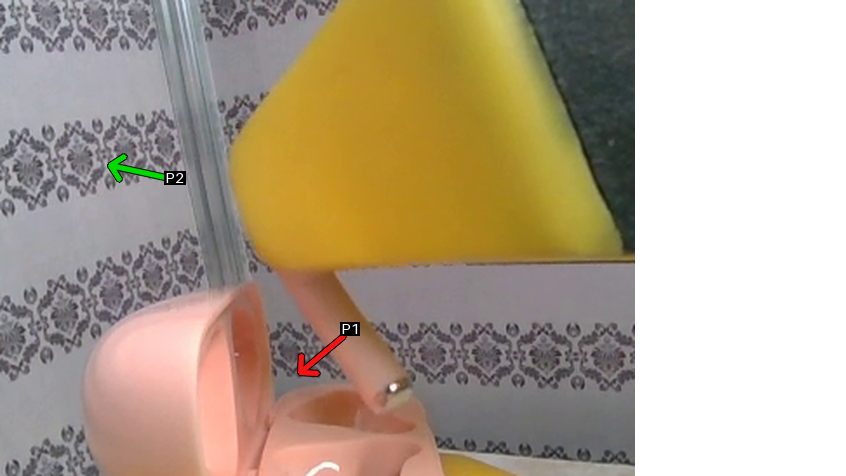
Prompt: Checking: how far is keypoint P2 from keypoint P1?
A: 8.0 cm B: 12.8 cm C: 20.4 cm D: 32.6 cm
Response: D

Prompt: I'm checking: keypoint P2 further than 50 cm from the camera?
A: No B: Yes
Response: B

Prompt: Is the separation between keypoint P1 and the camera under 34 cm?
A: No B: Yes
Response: A

